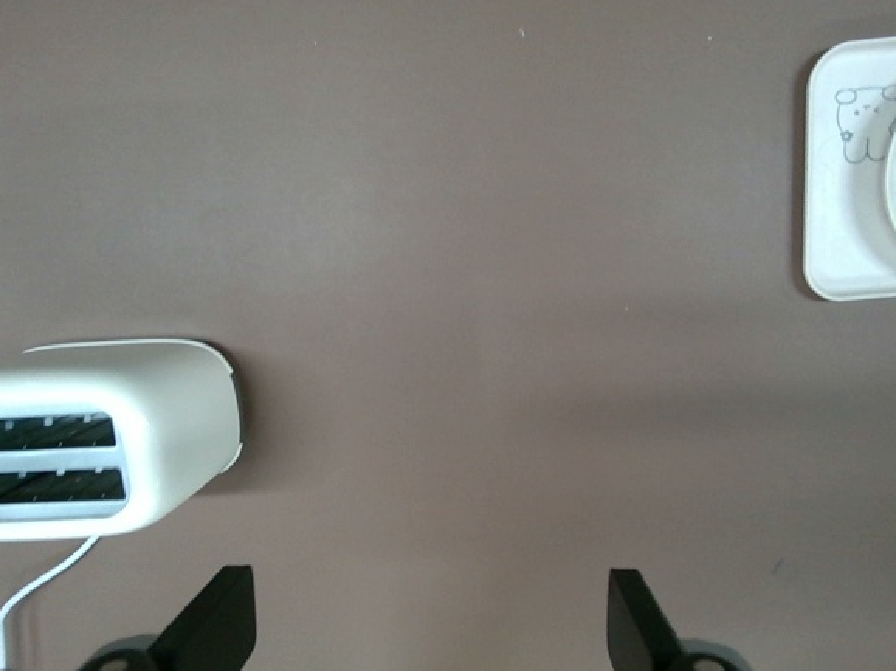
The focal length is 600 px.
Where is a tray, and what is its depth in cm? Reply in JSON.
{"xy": [844, 231], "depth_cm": 54.8}
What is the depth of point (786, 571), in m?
0.616
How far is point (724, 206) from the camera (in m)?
0.547
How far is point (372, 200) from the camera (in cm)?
55.0
